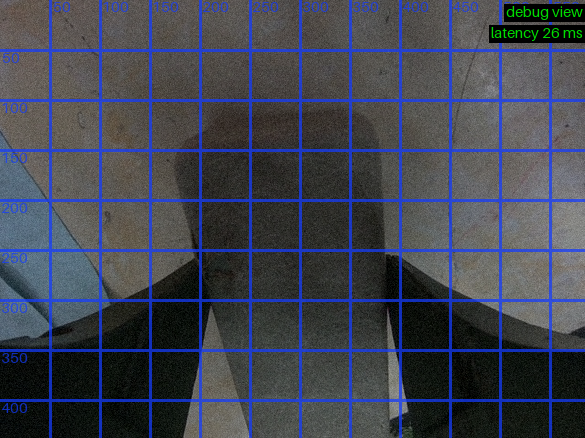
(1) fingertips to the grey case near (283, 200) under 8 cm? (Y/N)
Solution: Y
